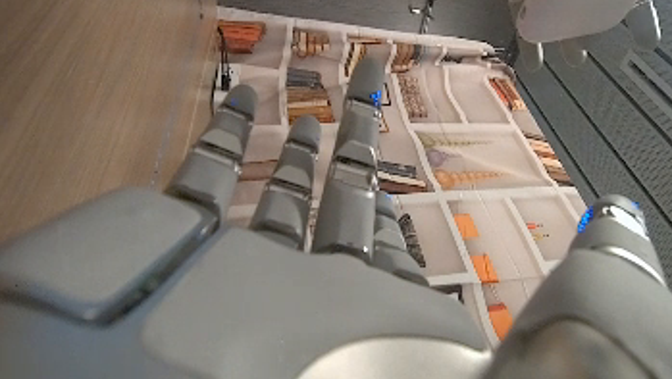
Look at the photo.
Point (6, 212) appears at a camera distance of 221 millimetres.
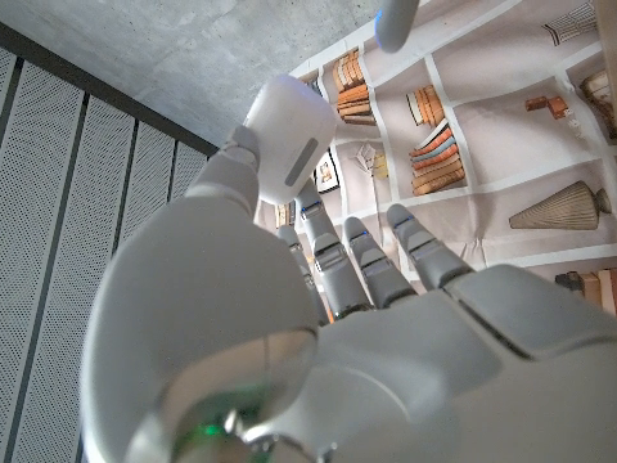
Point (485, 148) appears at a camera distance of 591 millimetres.
